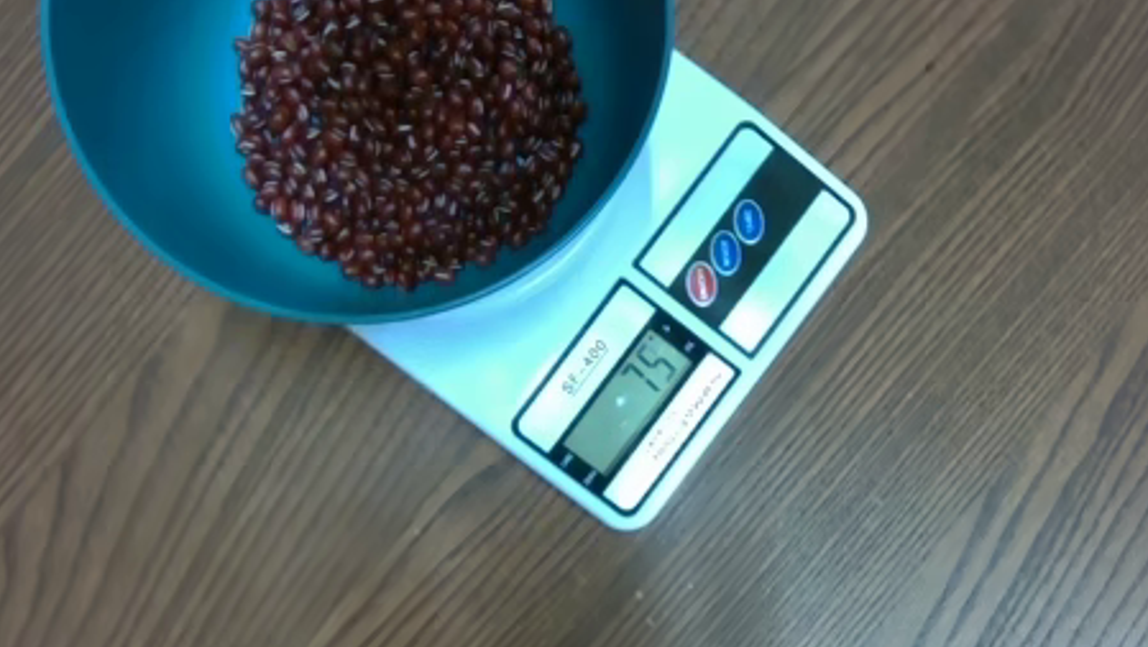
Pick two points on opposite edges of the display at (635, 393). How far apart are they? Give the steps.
Physical size ~ 5.2 cm
Edge pixels: (584, 461), (670, 347)
Apparent size = sqrt((670 - 584)**2 + (461 - 347)**2) = 143 px
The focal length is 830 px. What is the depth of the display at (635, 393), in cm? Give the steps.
Distance from the camera = focal length * physical size / apparent size = 830 * 5.2 / 143 = 30.2 cm
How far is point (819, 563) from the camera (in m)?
0.316
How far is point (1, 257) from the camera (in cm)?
31.7
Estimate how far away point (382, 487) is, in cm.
31.5
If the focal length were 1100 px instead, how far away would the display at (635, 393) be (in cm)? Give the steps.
Distance from the camera = focal length * physical size / apparent size = 1100 * 5.2 / 143 = 40.0 cm
